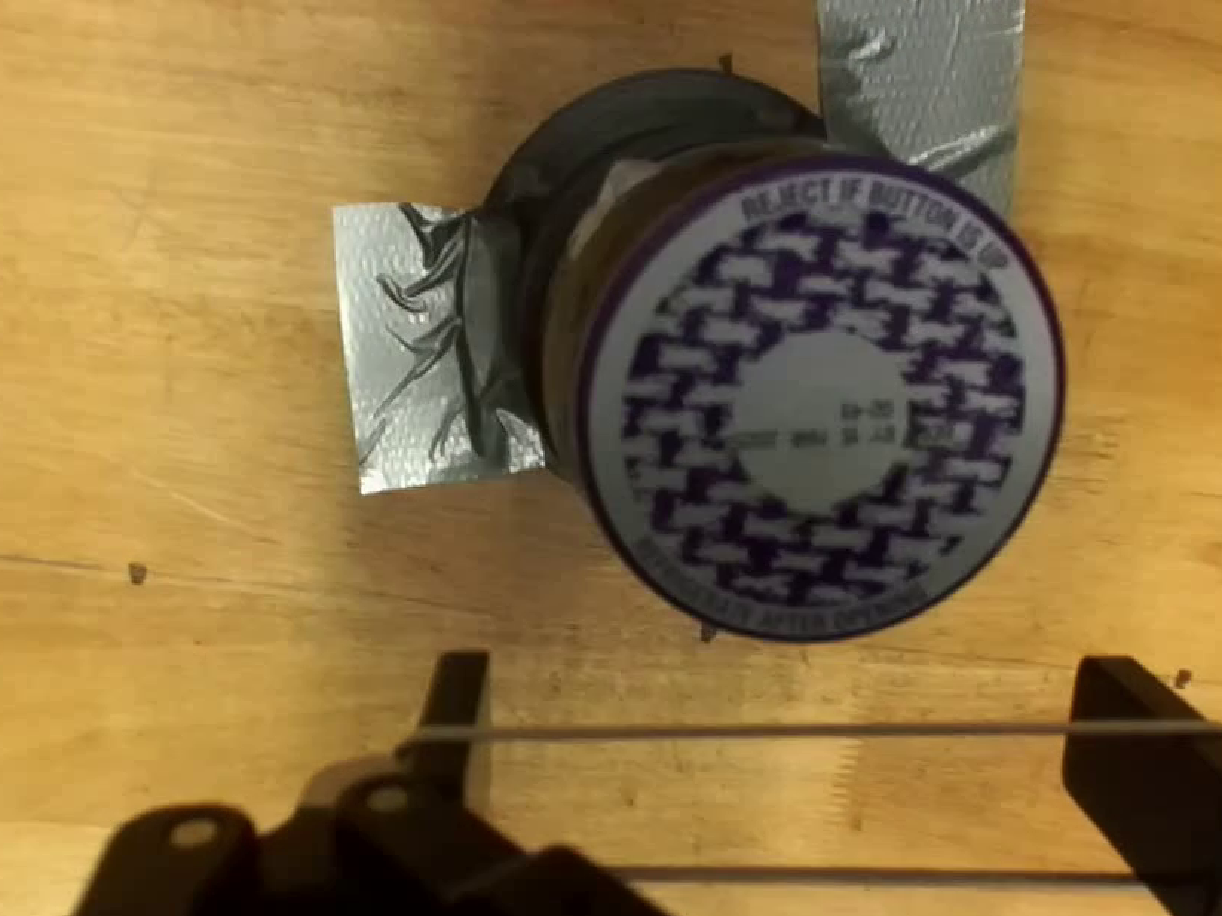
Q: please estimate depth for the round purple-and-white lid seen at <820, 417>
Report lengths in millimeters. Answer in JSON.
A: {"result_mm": 142}
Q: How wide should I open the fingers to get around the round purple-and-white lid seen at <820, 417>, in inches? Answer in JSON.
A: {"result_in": 2.5}
